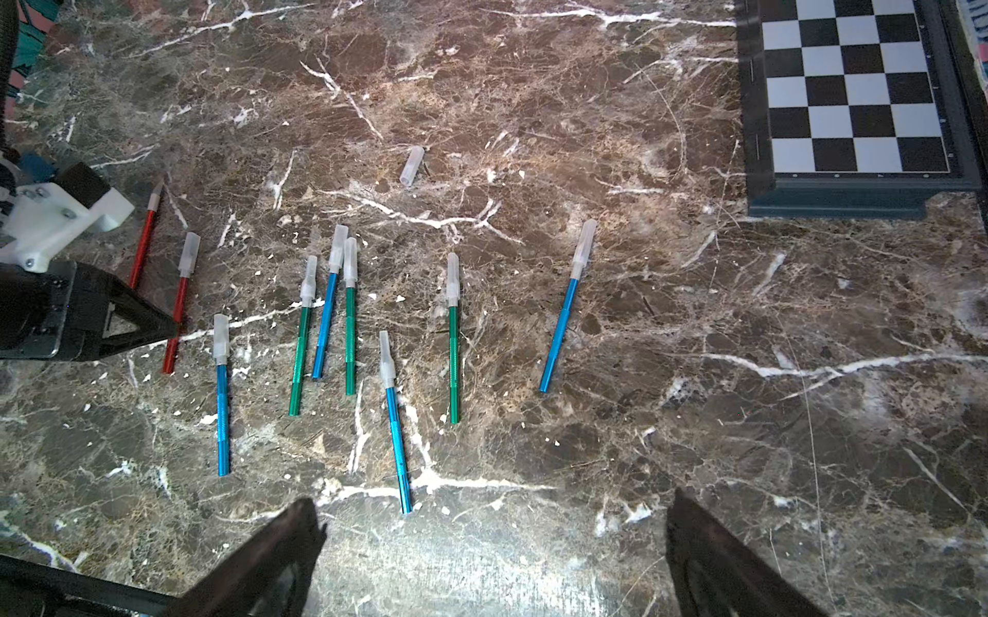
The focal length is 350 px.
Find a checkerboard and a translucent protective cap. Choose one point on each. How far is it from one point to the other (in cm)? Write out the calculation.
Checkerboard: at (856, 119), depth ≈ 26.4 cm
Translucent protective cap: at (581, 255), depth ≈ 30.0 cm
Difference across the image ≈ 22.0 cm
Depth difference = 30.0 - 26.4 = 3.6 cm
Total distance = √(difference across the image² + depth difference²) = √(22.0² + 3.6²) = 22.3 cm
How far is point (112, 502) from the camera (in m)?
0.321
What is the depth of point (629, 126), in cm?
33.5
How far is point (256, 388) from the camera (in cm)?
32.8
